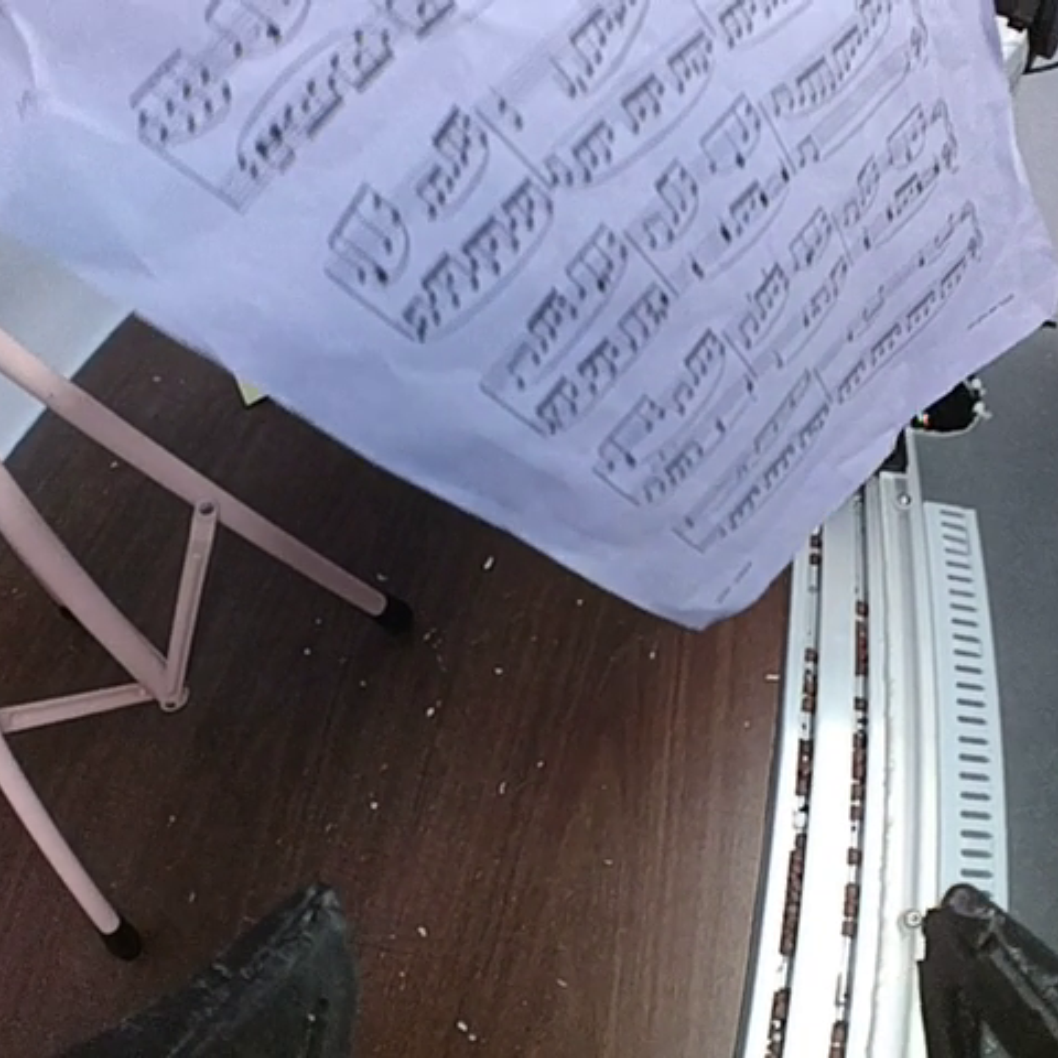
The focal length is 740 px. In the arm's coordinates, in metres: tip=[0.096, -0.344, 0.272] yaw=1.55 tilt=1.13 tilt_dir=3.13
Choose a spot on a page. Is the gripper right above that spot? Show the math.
Page: pixel (613, 243)
Spot straight below the gripper: (635, 1036)
Offset right in the picture ≈ -0.005 m
Offset up in the picture ≈ 0.117 m
Picture right, in the arm's axes = (cos(yaw), sin(yaw)) = (cos(1.55), sin(1.55)) = (0.021, 1.000)
Picture up, in the arm's axes = (-sin(yaw), cos(yaw)) = (-1.000, 0.021)
Move = offset right × picture right + offset up × picture up = -0.005 × (0.021, 1.000) + 0.117 × (-1.000, 0.021) = (-0.117, -0.003) m
New position = tip + move = (0.096, -0.344) + (-0.117, -0.003) = (-0.021, -0.347) m
Distance to move = √((-0.117)² + (-0.003)²) = 0.117 m
Lined up (within 0.02 m)? 0.117 ≥ 0.02, so no
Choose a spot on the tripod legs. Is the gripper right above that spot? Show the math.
Tripod legs: pixel (100, 613)
Spot straight below the gripper: (635, 1036)
Offset right in the picture ≈ -0.259 m
Offset up in the picture ≈ 0.146 m
Picture right, in the arm's axes = (cos(yaw), sin(yaw)) = (cos(1.55), sin(1.55)) = (0.021, 1.000)
Picture up, in the arm's axes = (-sin(yaw), cos(yaw)) = (-1.000, 0.021)
Move = offset right × picture right + offset up × picture up = -0.259 × (0.021, 1.000) + 0.146 × (-1.000, 0.021) = (-0.151, -0.256) m
New position = tip + move = (0.096, -0.344) + (-0.151, -0.256) = (-0.055, -0.600) m
Distance to move = √((-0.151)² + (-0.256)²) = 0.297 m
Lined up (within 0.02 m)? 0.297 ≥ 0.02, so no
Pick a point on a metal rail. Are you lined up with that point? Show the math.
Metal rail: pixel (876, 730)
Spot straight below the gripper: (635, 1036)
Offset right in the picture ≈ 0.130 m
Offset up in the picture ≈ 0.156 m
Picture right, in the arm's axes = (cos(yaw), sin(yaw)) = (cos(1.55), sin(1.55)) = (0.021, 1.000)
Picture up, in the arm's axes = (-sin(yaw), cos(yaw)) = (-1.000, 0.021)
Move = offset right × picture right + offset up × picture up = 0.130 × (0.021, 1.000) + 0.156 × (-1.000, 0.021) = (-0.153, 0.133) m
New position = tip + move = (0.096, -0.344) + (-0.153, 0.133) = (-0.057, -0.211) m
Distance to move = √((-0.153)² + 0.133²) = 0.203 m
Lined up (within 0.02 m)? 0.203 ≥ 0.02, so no
